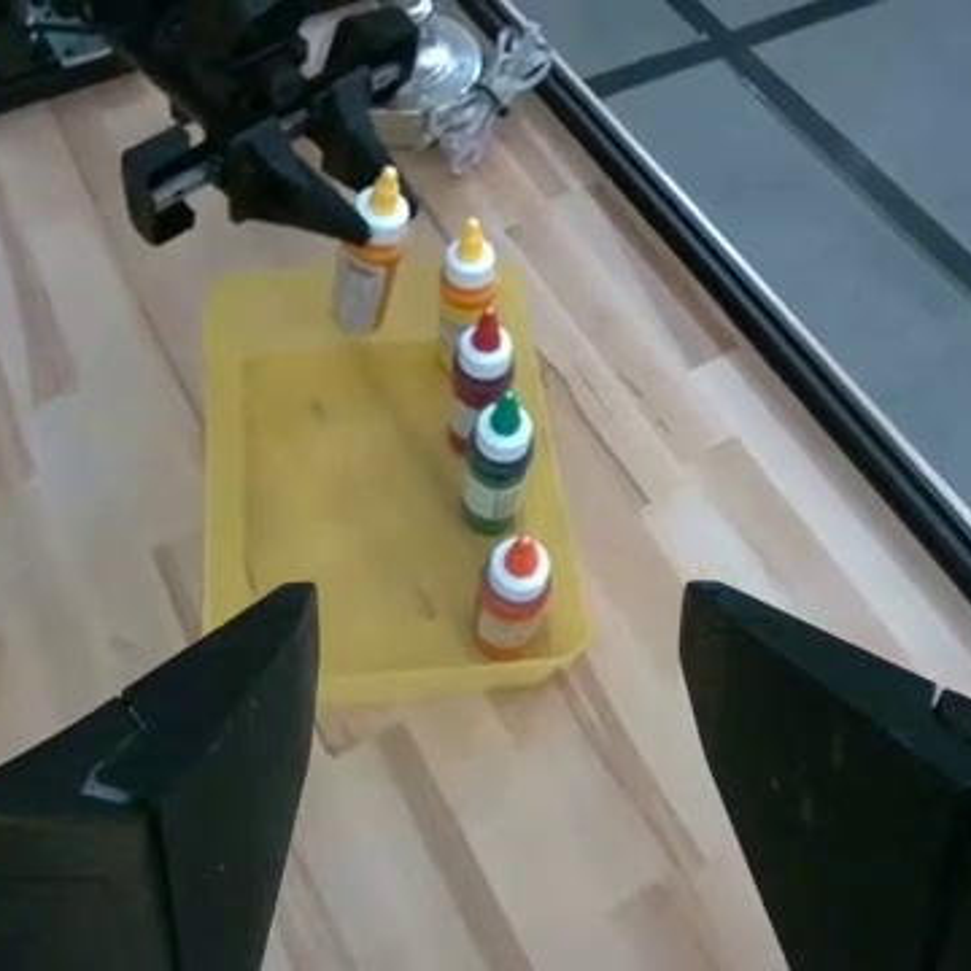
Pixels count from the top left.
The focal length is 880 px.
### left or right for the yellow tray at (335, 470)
Left.

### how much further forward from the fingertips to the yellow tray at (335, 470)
16.0 inches.

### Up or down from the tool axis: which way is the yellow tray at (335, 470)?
Down.

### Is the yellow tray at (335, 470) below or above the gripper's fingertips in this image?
Above.

